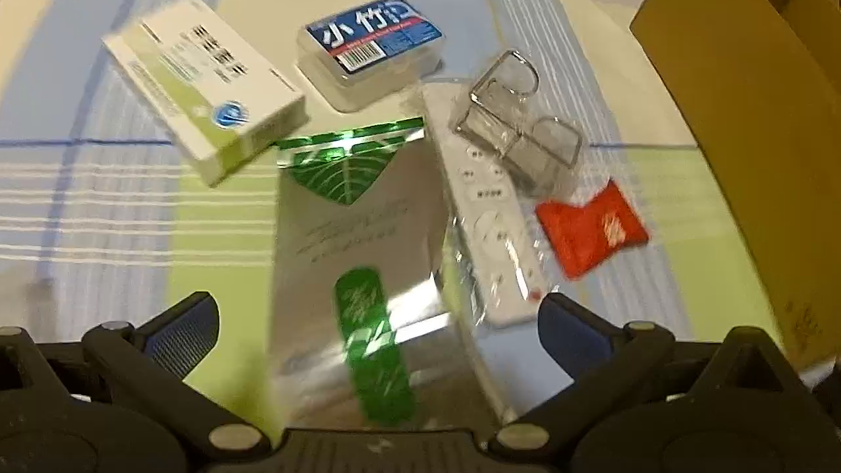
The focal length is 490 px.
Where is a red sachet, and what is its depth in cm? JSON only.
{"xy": [588, 234], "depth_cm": 25.9}
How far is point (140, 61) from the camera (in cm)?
25.9
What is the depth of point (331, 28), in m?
0.288
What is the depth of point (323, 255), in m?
0.195
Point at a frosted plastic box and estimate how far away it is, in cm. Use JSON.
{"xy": [357, 55], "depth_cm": 28.1}
